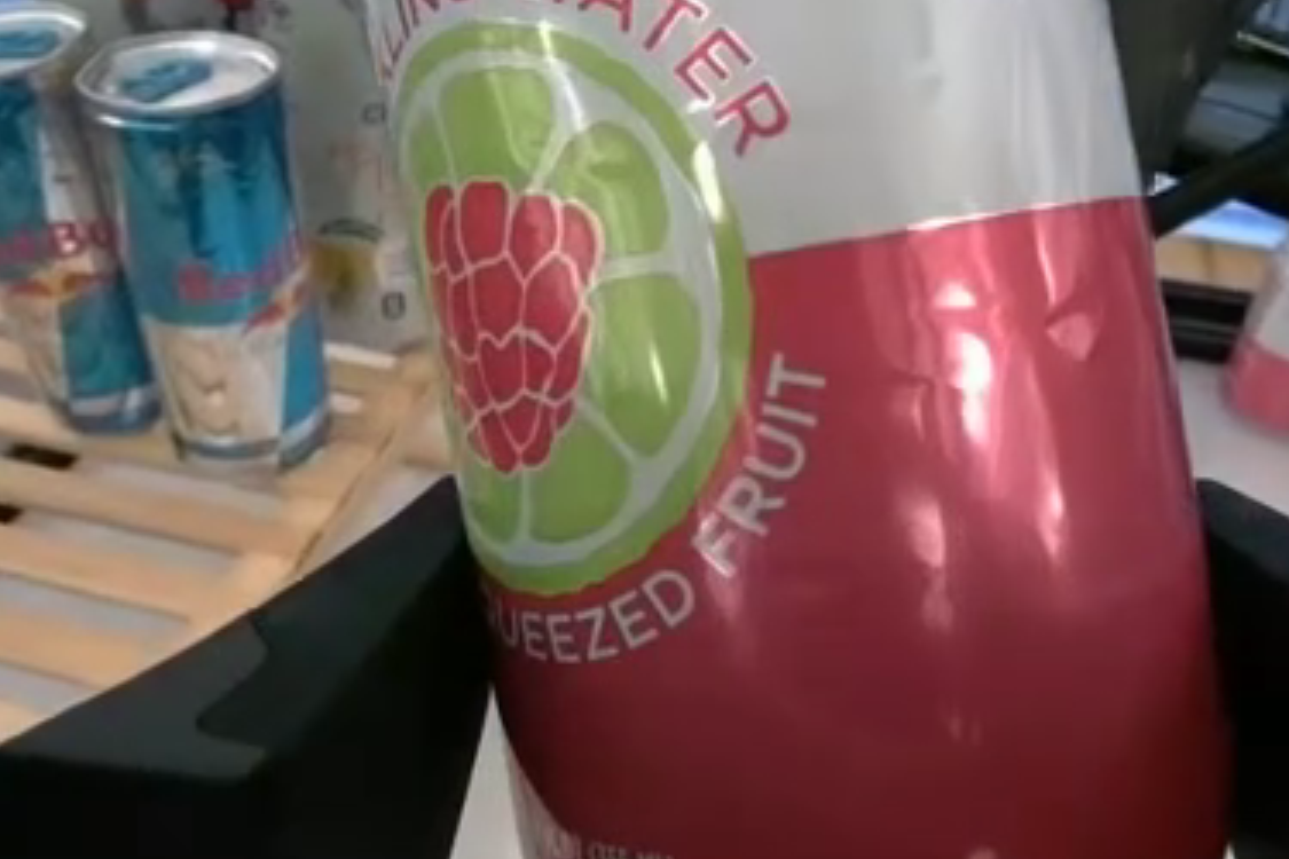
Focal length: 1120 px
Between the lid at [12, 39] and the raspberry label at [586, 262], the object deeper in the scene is the lid.
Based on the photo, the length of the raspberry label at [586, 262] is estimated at 36 millimeters.
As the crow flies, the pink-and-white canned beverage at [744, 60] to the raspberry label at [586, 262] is 17 millimeters.
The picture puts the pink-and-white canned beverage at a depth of 70 millimeters.
